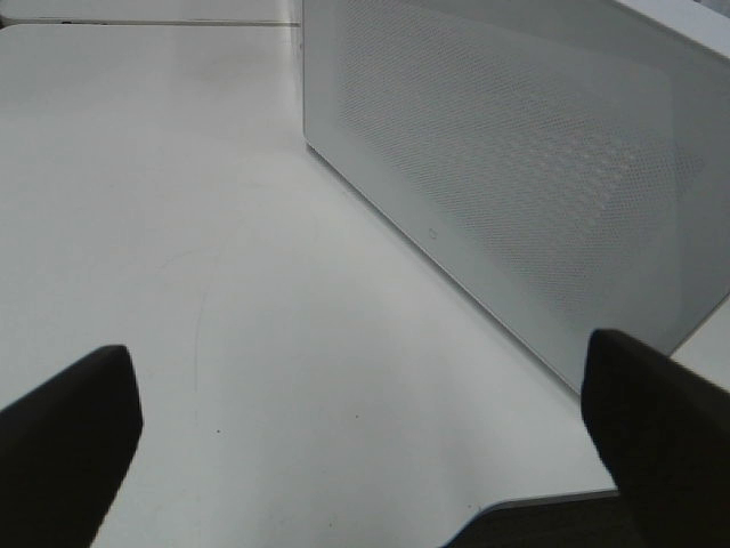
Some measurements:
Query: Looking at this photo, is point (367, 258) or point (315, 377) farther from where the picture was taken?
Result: point (367, 258)
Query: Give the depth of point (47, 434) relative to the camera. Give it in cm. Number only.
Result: 8.9
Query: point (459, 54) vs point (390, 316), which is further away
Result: point (390, 316)
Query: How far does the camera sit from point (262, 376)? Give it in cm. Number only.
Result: 39.5
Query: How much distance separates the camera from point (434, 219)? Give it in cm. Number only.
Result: 42.7
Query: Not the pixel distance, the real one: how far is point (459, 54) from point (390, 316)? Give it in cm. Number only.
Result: 19.8
